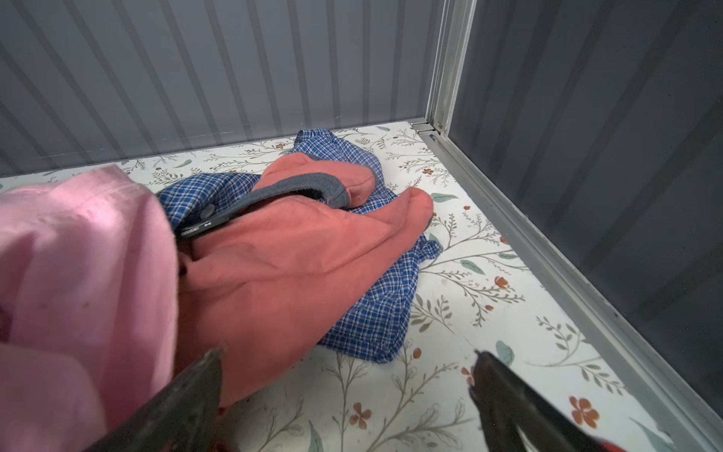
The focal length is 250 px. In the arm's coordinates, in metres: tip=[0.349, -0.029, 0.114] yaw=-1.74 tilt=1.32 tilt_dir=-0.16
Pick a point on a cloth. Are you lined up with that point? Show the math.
Cloth: at (277, 272)
Where the gripper would land if lowered straight down: (351, 433)
Offset right in the image ≈ -0.044 m
Offset up in the image ≈ 0.062 m
Image right, in the arm's axes = (cos(yaw), sin(yaw)) = (cos(-1.74), sin(-1.74)) = (-0.168, -0.986)
Image up, in the arm's axes = (-sin(yaw), cos(yaw)) = (0.986, -0.168)
Move = offset right × image right + offset up × image up = -0.044 × (-0.168, -0.986) + 0.062 × (0.986, -0.168) = (0.069, 0.033) m
Goal = tip + move = (0.349, -0.029) + (0.069, 0.033) = (0.418, 0.004) m
Length of the move = √(0.069² + 0.033²) = 0.076 m
Lined up (within 0.02 m)? 0.076 ≥ 0.02, so no
